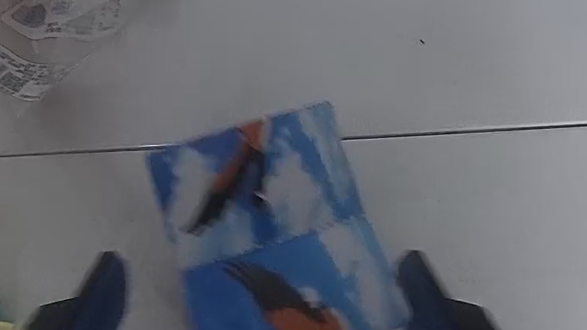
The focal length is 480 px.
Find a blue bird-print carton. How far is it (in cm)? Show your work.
Pixel: (288, 276)
Endpoints: (181, 271), (363, 213)
Size in pixels = √((363 − 181)² + (271 − 213)²) = 191 px
Real size ≈ 4.6 cm
Depth = focal length × real size ÷ size in pixels = 480 × 4.6 ÷ 191 = 11.6 cm
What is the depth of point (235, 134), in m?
0.12
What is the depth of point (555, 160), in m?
0.15
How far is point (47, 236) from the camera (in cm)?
15.5
